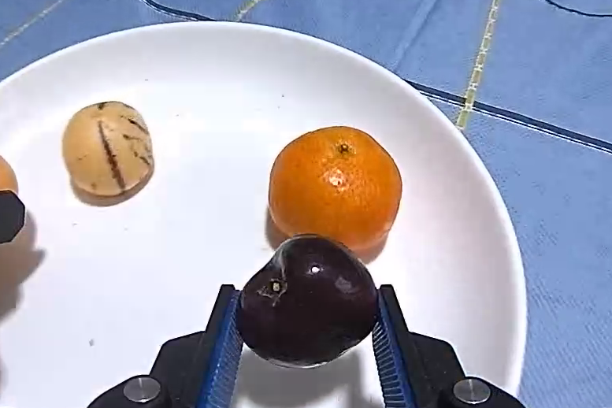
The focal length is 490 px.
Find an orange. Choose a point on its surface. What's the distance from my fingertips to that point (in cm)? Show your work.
Where the fingertips would meet: at (312, 311), depth ≈ 12.9 cm
Orange: at (334, 178), depth ≈ 15.9 cm
Ahead = object depth − fingertip depth = 15.9 − 12.9 = 3.0 cm
Right of the fingertips ≈ 0.7 cm
Down from the fingertips ≈ -3.6 cm
Total distance = √(ahead² + right² + down²) = √(3.0² + 0.7² + (-3.6)²) = 4.7 cm
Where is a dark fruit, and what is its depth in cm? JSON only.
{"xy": [307, 306], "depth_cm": 10.5}
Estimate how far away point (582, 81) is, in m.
0.28
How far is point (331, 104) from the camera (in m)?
0.22
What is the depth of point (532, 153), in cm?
23.2
